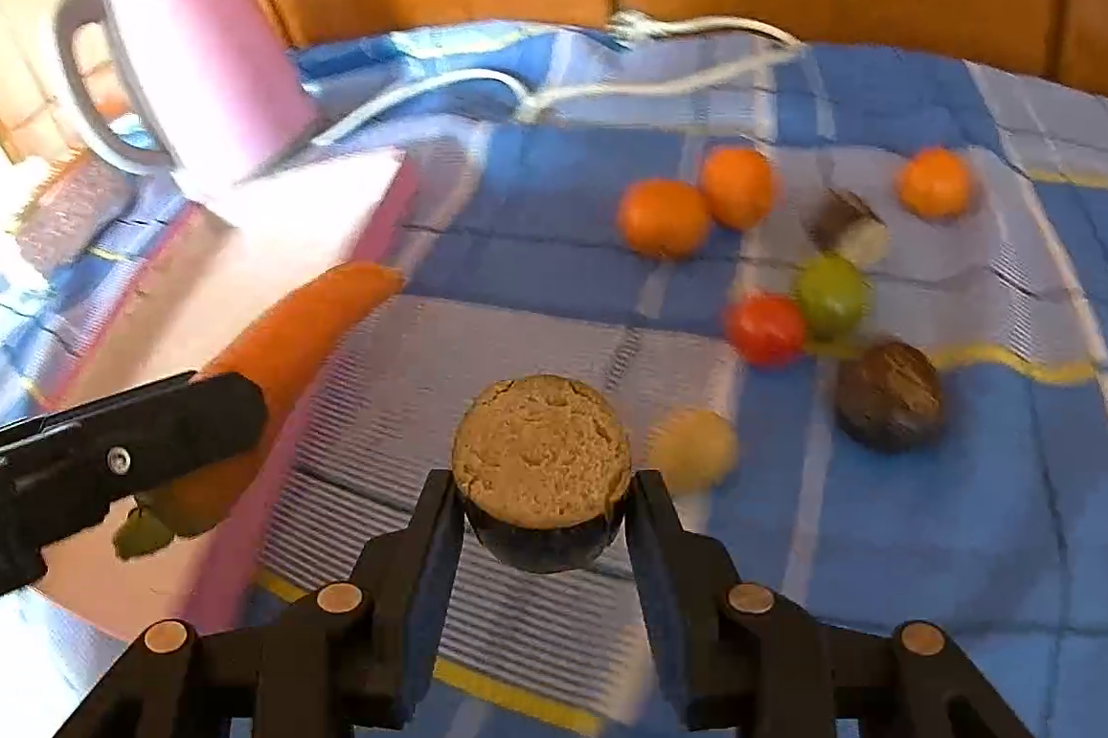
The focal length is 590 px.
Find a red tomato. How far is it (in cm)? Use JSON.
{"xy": [765, 327], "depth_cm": 20.2}
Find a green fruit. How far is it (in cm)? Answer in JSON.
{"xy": [832, 294], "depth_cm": 20.1}
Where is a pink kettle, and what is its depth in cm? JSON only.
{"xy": [192, 72], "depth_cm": 36.7}
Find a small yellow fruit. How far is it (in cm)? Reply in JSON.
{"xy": [694, 447], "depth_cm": 17.8}
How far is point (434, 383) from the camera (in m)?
0.243
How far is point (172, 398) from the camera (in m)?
0.106
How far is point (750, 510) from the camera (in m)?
0.174
